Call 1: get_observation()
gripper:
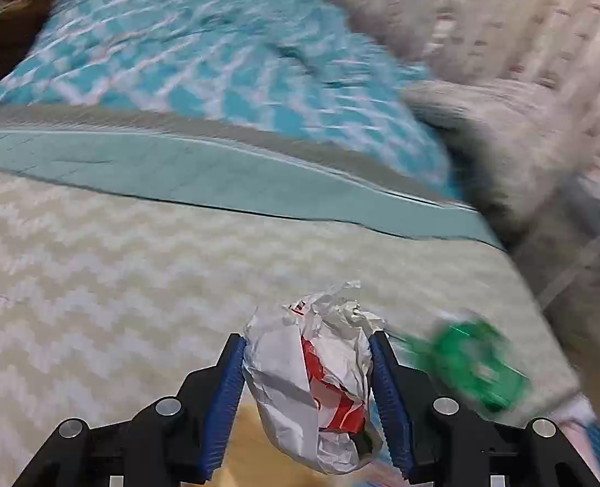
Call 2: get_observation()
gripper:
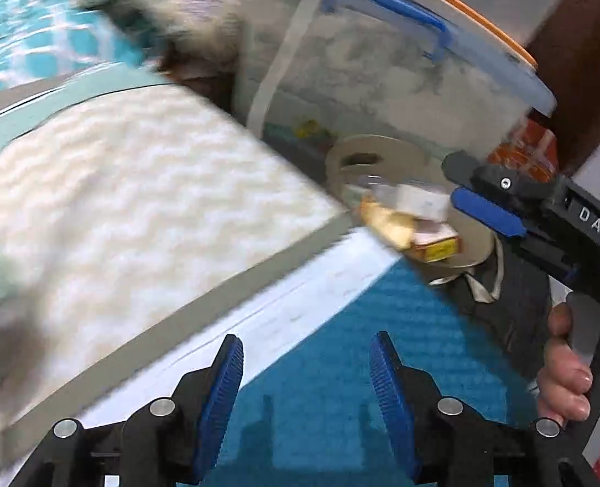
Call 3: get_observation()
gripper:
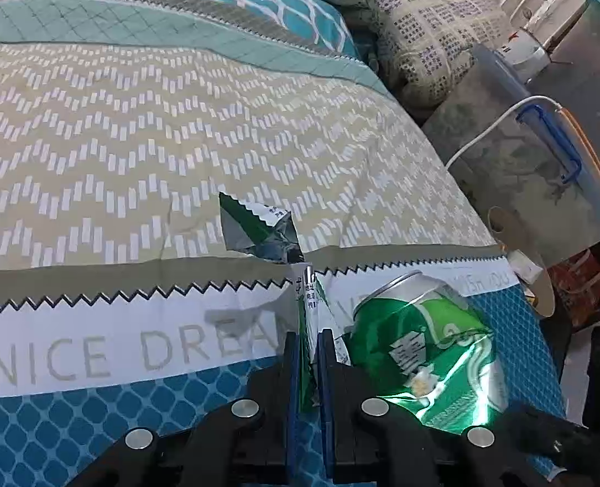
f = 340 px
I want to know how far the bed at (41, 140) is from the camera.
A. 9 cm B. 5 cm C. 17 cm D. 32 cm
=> C. 17 cm
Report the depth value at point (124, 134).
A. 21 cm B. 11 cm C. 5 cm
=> A. 21 cm
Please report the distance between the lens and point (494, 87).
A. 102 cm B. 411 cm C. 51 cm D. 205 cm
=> C. 51 cm
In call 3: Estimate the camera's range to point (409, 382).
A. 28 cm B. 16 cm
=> B. 16 cm
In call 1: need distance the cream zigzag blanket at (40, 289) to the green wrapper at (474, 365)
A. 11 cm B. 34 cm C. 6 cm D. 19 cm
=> B. 34 cm
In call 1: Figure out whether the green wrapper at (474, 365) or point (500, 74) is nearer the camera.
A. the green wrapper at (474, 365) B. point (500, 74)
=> A. the green wrapper at (474, 365)
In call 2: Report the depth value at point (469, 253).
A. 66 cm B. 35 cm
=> B. 35 cm
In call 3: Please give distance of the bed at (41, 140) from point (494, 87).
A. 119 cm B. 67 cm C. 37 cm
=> B. 67 cm
